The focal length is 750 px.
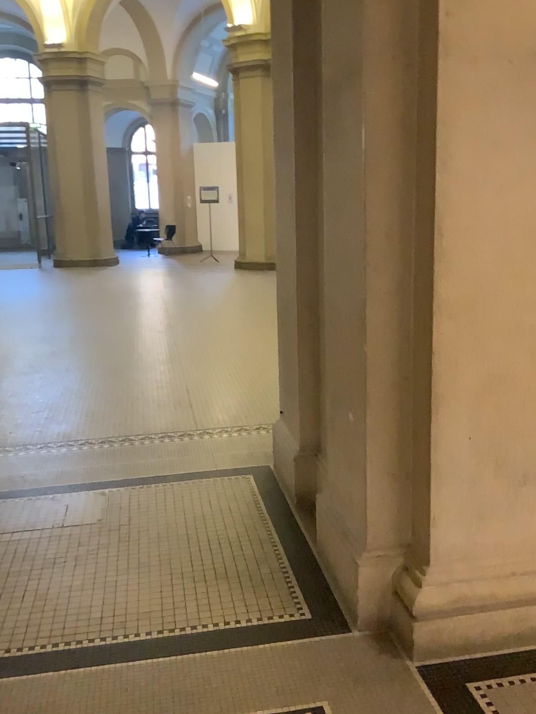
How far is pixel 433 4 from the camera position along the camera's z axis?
91.0 inches

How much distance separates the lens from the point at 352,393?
280 cm

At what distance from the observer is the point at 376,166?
2.50 meters

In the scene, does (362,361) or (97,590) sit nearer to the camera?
(362,361)

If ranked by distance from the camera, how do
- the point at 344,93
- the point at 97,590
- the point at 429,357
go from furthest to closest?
the point at 97,590
the point at 344,93
the point at 429,357

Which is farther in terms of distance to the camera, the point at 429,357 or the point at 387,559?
the point at 387,559

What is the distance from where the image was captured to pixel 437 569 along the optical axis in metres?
2.52

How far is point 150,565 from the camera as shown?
10.5 ft

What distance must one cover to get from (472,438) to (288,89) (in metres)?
1.88

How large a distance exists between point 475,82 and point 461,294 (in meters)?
0.65

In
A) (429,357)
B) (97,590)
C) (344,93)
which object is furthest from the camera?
(97,590)

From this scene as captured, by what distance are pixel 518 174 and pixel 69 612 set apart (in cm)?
222

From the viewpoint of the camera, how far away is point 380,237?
2.54 metres

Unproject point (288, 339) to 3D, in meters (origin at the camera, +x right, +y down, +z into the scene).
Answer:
(0.10, -0.09, 3.75)

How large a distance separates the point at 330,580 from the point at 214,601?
47 cm

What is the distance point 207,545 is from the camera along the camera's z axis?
3384mm

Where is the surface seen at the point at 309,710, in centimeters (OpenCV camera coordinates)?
(13, 106, 227)

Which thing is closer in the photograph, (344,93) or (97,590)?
(344,93)

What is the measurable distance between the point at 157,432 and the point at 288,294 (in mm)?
1638

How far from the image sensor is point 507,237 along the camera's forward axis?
2.36m

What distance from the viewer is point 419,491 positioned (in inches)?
105

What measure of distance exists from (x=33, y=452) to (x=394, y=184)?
3.00 m

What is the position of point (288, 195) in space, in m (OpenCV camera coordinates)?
(0.10, -0.77, 3.54)
